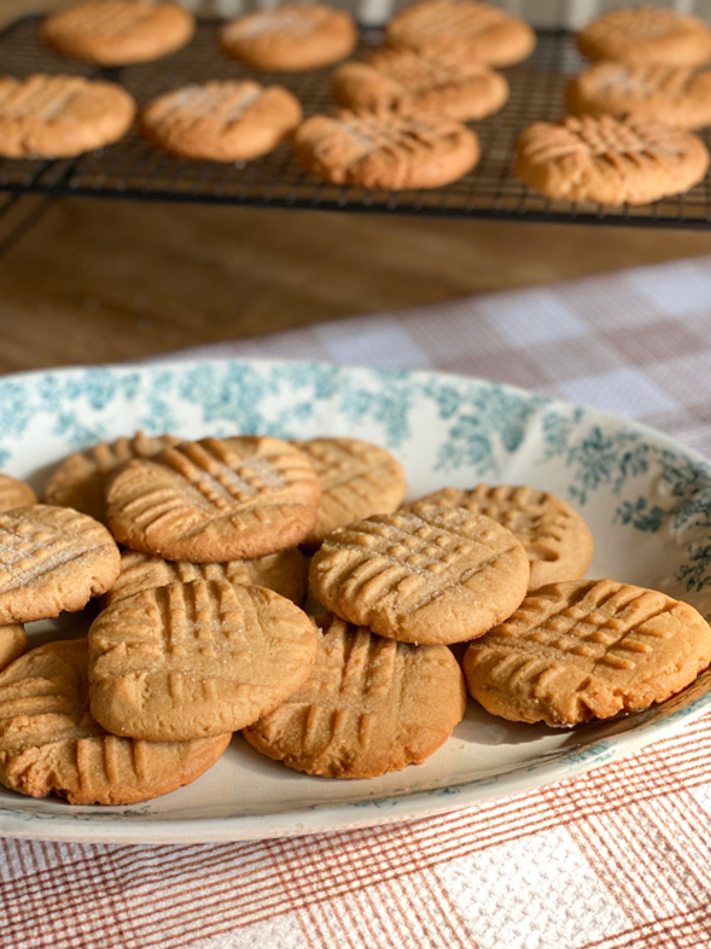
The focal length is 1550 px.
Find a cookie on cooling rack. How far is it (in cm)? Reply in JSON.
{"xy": [386, 150], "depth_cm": 57.1}
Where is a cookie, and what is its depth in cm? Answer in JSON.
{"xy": [196, 660], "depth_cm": 40.3}
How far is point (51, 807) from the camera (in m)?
0.398
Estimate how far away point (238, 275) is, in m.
0.747
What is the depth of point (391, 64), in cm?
64.8
